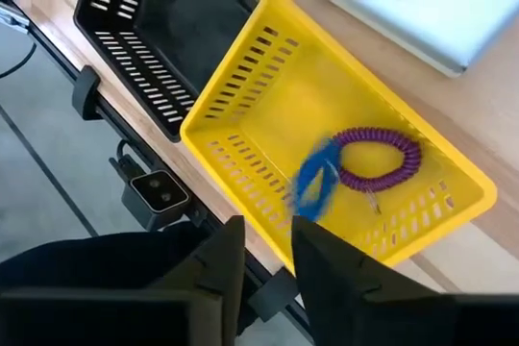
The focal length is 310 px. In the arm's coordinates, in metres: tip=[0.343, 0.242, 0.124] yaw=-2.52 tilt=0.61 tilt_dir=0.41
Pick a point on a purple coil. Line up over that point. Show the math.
Purple coil: pixel (375, 158)
Going straight down, the gripper lands at: (362, 165)
Error right in the image ≈ 0.008 m
Error up in the image ≈ 0.005 m
Image right, in the arm's axes = (cos(yaw), sin(yaw)) = (cos(-2.52), sin(-2.52)) = (-0.813, -0.582)
Image up, in the arm's axes = (-sin(yaw), cos(yaw)) = (0.582, -0.813)
Move = error right × image right + error up × image up = 0.008 × (-0.813, -0.582) + 0.005 × (0.582, -0.813) = (-0.004, -0.009) m
Goal = tip + move = (0.343, 0.242) + (-0.004, -0.009) = (0.339, 0.233) m
Length of the move = √((-0.004)² + (-0.009)²) = 0.010 m
Already lined up (within 0.02 m)? 0.010 < 0.02, so yes
